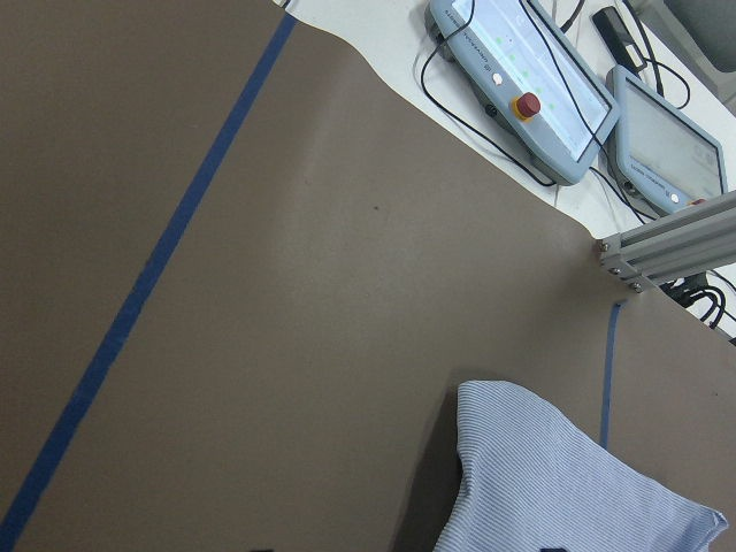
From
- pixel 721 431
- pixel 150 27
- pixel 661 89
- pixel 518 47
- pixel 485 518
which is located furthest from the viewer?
pixel 661 89

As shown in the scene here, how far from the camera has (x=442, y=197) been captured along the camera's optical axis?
1.489ft

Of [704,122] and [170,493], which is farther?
[704,122]

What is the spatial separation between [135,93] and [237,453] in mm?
230

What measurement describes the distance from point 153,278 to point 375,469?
18.4 centimetres

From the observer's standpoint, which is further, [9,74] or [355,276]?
[355,276]

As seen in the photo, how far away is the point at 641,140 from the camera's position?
827 mm

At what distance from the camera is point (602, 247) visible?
0.543 m

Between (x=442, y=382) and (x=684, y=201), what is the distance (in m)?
0.661

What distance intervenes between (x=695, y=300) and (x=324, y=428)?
62.0 centimetres

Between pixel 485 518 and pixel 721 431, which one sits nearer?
pixel 485 518

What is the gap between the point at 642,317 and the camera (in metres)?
0.559

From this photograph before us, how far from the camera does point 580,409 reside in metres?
0.470

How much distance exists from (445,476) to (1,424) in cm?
27.0

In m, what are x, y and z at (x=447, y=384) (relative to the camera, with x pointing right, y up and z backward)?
(0.059, -0.079, -0.401)

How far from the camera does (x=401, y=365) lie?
1.261 ft

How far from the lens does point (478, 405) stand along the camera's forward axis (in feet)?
1.338

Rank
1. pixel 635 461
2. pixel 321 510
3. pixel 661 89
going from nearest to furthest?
pixel 321 510 < pixel 635 461 < pixel 661 89

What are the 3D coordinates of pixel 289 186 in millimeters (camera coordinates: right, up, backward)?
(-56, 65, -376)

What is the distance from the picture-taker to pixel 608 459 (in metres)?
0.468

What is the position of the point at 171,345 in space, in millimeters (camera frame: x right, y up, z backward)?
(-112, -38, -305)

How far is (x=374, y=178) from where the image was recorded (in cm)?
42.0

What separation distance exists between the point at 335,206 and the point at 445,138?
0.145 meters
